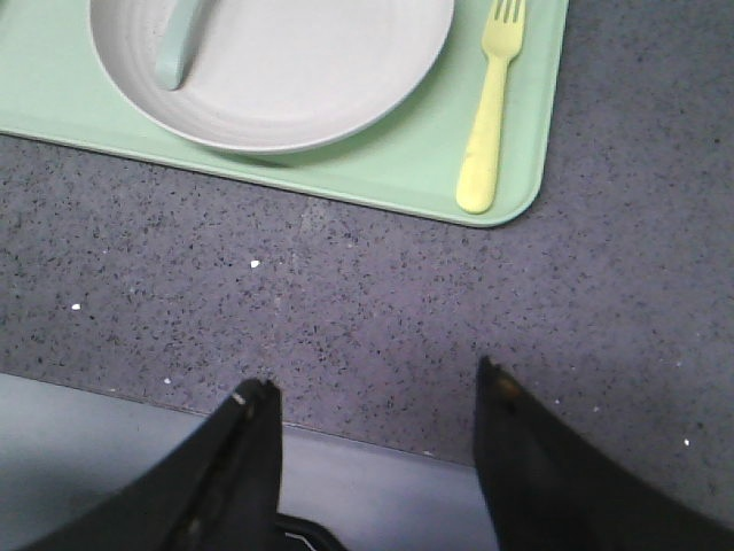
Q: Which of the two, the green tray at (398, 165) or the plate at (289, 75), is closer to the gripper's fingertips right now?
A: The green tray.
Q: Which way, right or left, must a person slide the fork at (502, 29) in this image to put it in line with the gripper?
A: Left.
Q: gripper needs to back off from the fork at (502, 29) — up or down in the frame?
A: Down.
